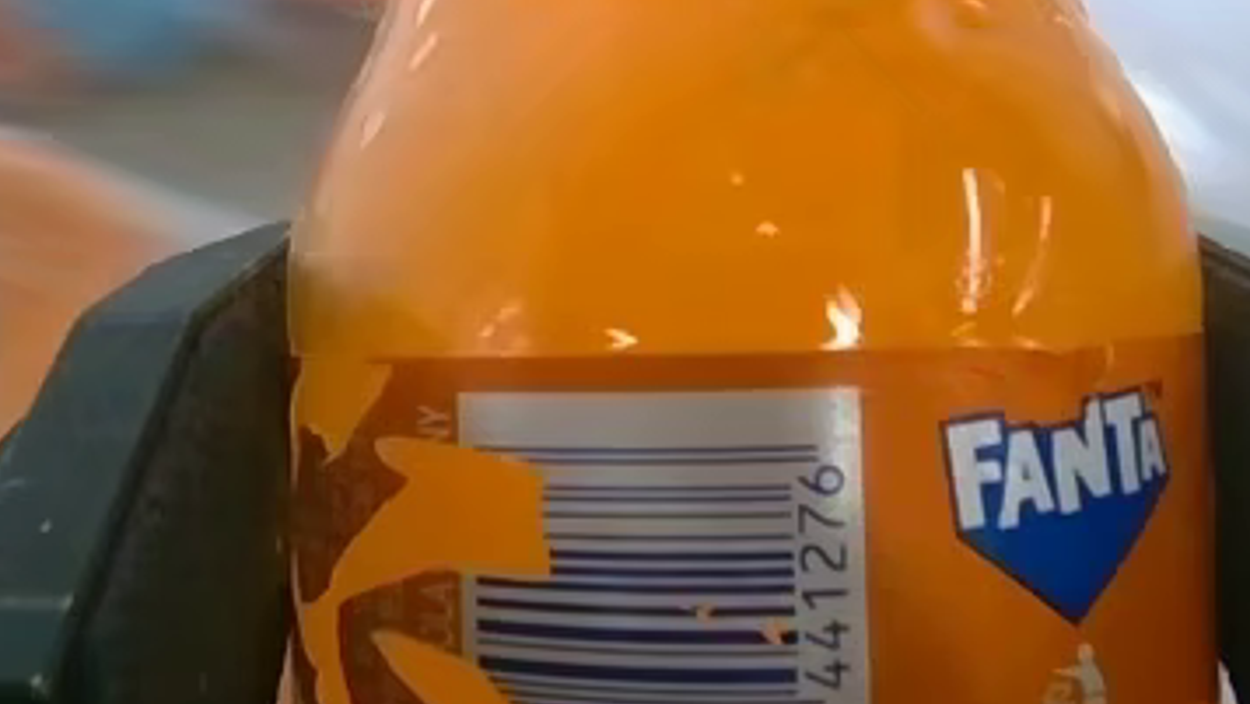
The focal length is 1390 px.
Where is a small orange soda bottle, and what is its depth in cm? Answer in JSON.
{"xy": [758, 677], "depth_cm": 6.9}
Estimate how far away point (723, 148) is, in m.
0.076
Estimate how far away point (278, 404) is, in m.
0.085
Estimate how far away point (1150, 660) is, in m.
0.074
